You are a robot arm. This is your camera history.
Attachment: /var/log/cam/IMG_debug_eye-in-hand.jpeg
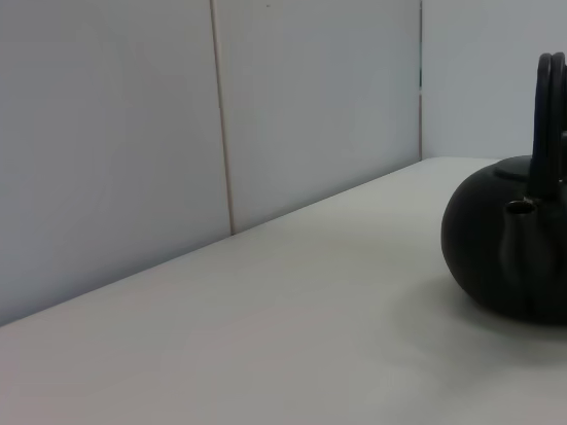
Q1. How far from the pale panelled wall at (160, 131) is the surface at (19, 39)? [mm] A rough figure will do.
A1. 137

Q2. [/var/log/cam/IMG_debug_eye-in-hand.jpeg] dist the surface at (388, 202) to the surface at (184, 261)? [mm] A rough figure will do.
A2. 252

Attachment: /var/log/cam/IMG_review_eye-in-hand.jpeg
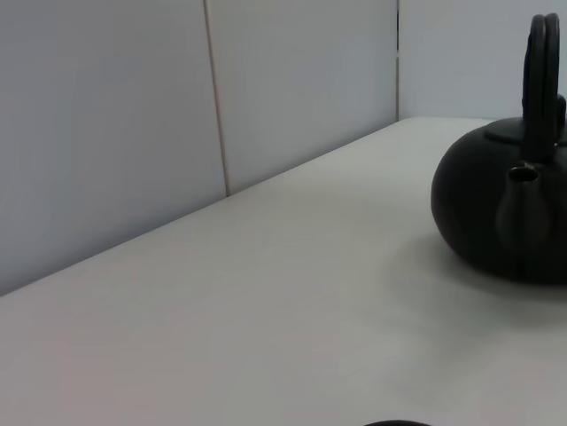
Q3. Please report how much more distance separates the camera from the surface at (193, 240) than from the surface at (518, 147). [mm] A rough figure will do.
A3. 137

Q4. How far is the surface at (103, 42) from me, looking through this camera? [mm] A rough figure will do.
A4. 424

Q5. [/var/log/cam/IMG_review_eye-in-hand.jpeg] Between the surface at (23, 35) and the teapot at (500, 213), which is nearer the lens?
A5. teapot at (500, 213)

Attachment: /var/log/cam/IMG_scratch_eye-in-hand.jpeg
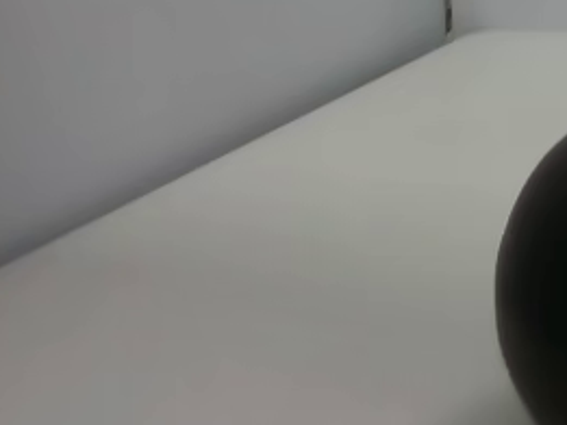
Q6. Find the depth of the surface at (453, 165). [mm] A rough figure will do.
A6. 565

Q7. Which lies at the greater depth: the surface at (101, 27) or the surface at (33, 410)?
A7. surface at (101, 27)

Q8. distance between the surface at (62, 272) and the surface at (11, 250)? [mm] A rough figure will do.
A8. 33

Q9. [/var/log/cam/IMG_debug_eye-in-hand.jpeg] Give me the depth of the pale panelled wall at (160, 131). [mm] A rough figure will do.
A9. 531

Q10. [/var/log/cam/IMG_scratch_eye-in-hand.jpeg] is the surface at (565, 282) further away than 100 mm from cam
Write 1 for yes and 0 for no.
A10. 1

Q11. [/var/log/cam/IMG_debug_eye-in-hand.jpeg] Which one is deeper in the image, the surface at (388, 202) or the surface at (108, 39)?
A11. surface at (388, 202)

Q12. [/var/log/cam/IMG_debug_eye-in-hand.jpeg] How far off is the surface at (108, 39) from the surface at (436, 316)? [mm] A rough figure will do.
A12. 314

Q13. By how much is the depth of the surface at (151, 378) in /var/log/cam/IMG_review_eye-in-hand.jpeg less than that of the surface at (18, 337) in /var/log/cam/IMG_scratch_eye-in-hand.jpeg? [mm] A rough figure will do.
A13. 162

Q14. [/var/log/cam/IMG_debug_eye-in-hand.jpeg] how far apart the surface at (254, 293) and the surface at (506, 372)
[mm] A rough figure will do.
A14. 191

